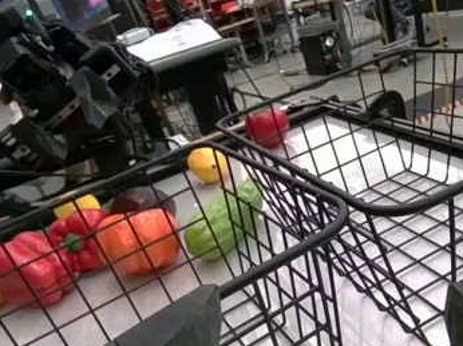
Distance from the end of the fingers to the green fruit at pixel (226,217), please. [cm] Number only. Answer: 35.3
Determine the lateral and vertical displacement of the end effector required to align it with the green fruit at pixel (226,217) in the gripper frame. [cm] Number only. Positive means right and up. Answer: -8.2, -9.0
